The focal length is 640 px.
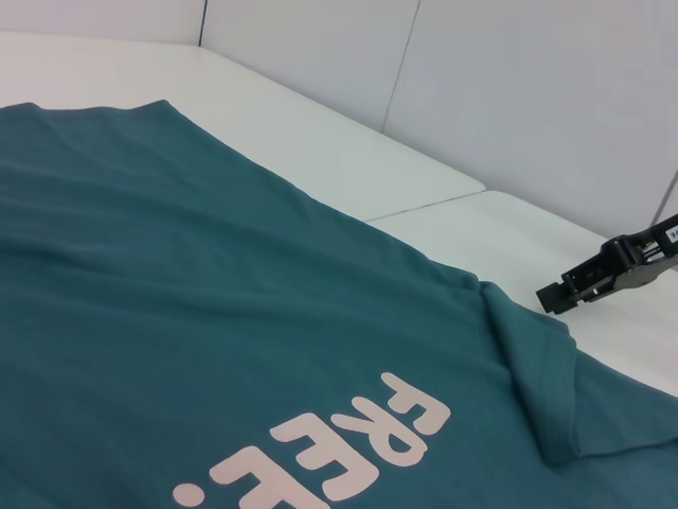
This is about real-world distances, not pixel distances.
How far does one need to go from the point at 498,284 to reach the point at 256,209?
22.0cm

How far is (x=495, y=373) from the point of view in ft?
1.383

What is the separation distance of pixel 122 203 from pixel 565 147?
0.537 metres

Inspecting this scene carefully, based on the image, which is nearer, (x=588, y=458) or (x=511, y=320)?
(x=588, y=458)

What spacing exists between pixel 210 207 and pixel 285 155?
209 millimetres

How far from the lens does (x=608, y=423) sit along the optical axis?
0.406 m

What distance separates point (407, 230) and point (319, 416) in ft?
1.013

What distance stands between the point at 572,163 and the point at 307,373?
0.545 m

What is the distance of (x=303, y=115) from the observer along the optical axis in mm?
894

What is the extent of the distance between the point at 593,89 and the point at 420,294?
1.376 feet

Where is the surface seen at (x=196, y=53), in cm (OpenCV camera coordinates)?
(-21.7, -32.8, 103.9)

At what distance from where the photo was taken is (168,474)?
11.15 inches

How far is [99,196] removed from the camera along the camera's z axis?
1.633ft

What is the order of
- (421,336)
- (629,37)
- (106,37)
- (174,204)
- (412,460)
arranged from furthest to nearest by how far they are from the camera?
(106,37) > (629,37) > (174,204) > (421,336) > (412,460)

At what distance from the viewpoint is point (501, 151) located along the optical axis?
2.738 feet

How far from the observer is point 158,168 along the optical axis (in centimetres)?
57.9

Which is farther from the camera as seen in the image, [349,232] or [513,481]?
[349,232]

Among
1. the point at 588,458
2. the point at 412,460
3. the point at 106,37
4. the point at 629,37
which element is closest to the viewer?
the point at 412,460

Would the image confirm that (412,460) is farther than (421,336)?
No

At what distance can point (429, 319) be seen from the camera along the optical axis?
46.3cm

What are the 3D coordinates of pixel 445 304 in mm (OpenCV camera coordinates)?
(85, 35, 484)

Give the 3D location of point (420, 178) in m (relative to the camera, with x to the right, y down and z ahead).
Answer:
(0.106, -0.097, 0.782)

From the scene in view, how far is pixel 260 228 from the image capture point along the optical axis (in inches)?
20.20
